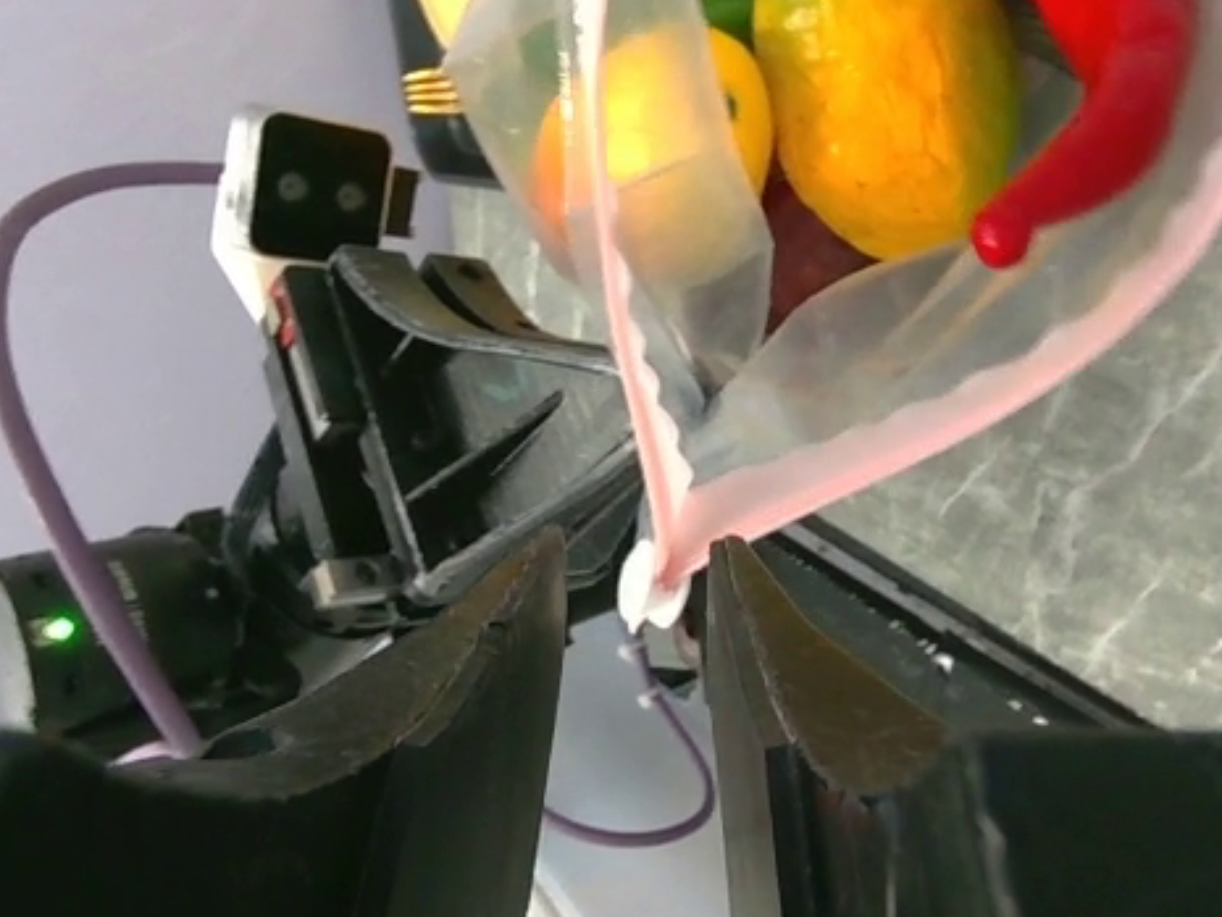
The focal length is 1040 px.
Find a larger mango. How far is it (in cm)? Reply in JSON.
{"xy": [886, 51], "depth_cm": 22.6}
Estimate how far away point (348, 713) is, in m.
0.082
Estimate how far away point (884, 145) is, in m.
0.231
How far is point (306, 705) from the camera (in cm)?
8.7
